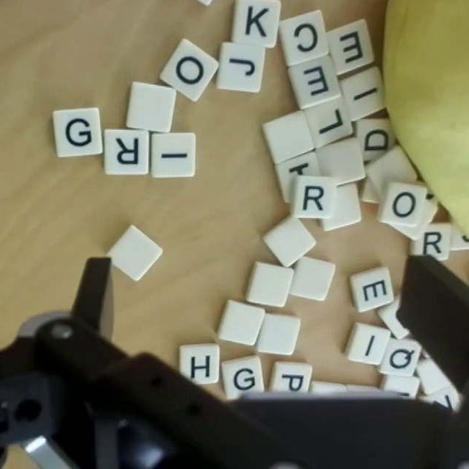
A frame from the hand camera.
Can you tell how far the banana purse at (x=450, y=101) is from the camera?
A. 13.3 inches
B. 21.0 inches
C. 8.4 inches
C
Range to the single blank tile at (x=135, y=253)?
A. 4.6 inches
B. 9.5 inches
B
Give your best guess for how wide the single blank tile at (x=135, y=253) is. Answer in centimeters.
2.0 centimeters
